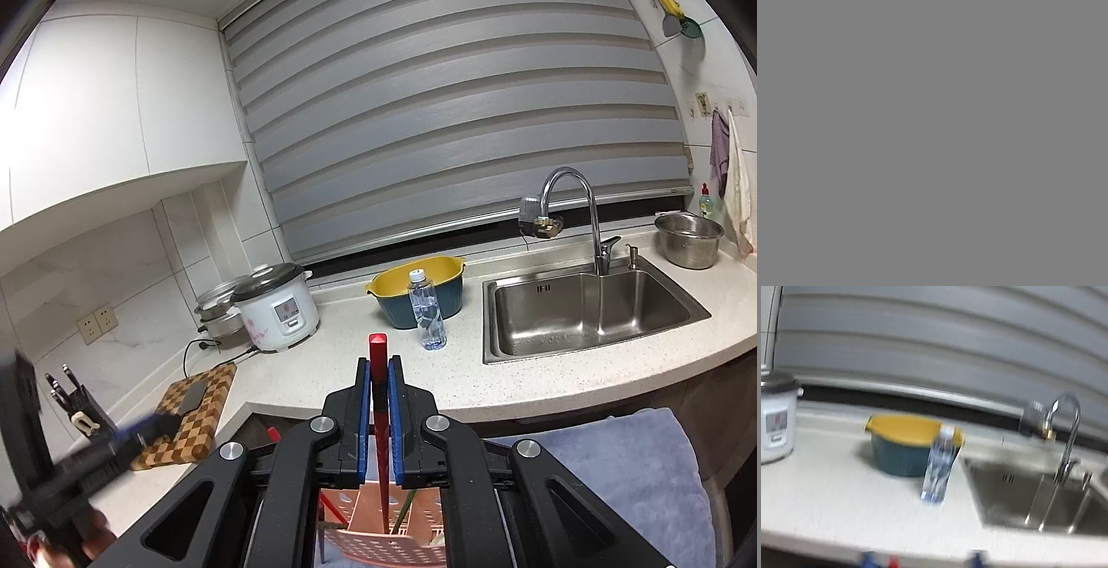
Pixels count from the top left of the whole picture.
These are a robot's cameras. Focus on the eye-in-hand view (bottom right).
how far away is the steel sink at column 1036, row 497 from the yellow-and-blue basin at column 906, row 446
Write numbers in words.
fifty-nine centimetres
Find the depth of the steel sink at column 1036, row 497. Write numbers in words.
one hundred one centimetres
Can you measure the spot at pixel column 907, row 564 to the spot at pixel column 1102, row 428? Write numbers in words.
one hundred four centimetres
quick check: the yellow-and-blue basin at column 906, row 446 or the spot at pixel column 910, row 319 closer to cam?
the yellow-and-blue basin at column 906, row 446
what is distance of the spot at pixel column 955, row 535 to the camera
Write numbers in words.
fifty-four centimetres
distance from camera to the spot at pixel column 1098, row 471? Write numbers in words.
one hundred ten centimetres
